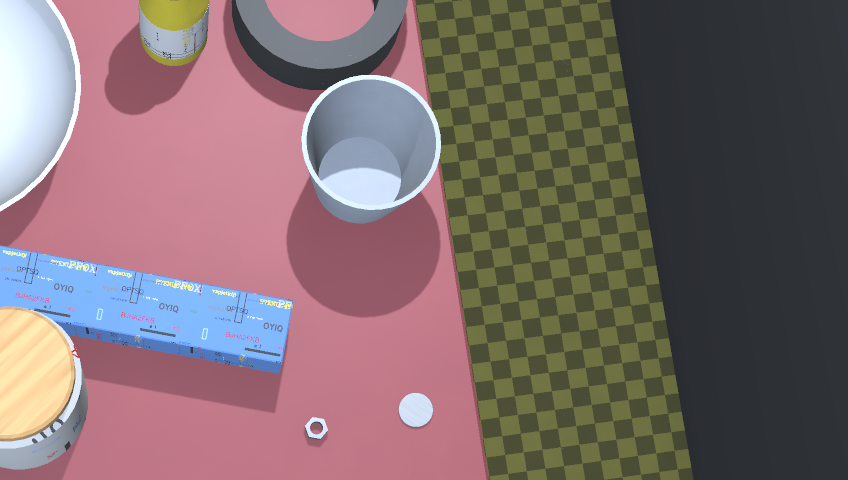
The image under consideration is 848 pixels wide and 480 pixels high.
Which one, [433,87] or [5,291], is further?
[433,87]

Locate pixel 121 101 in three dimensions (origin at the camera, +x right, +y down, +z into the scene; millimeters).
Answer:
(-197, -90, 1451)

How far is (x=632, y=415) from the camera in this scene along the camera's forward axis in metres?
2.18

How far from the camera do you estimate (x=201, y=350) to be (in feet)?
4.55

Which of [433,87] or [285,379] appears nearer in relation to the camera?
[285,379]

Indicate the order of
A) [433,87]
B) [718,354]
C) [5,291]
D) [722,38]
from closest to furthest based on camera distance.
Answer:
[5,291] → [722,38] → [718,354] → [433,87]

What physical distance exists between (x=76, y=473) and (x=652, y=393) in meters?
0.91

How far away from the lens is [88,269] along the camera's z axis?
138.3 cm

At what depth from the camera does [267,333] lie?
1.39 metres

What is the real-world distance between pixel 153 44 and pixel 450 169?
81.8cm

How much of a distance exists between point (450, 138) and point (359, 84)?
847 mm

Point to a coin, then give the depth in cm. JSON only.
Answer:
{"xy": [415, 409], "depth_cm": 142.6}

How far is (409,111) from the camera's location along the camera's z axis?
1397mm

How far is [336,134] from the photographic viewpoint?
4.730 ft

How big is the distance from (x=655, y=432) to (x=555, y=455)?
10.2 cm

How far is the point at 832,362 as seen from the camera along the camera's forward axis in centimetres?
170.5

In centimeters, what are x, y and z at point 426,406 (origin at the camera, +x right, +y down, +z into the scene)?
(0.2, 10.6, 142.7)

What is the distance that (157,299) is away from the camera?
138.4 cm
